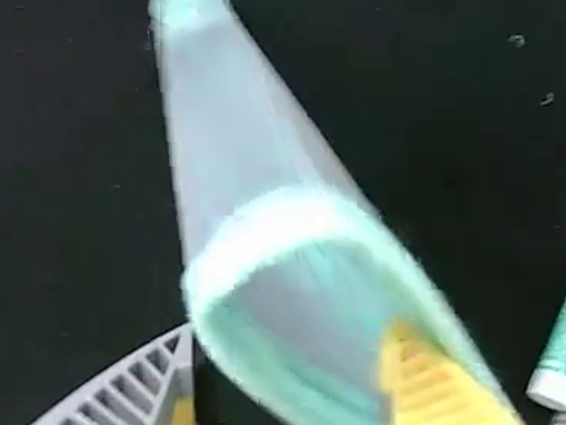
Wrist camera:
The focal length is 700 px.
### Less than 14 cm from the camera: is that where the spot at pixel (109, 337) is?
no

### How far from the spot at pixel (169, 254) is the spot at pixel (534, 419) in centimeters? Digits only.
19

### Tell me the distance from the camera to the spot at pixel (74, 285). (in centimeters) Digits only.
30

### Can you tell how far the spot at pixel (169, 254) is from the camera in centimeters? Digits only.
32

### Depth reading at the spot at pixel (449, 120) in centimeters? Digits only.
36

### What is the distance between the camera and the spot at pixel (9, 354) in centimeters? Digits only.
29

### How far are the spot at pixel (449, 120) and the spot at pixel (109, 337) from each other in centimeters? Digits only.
20

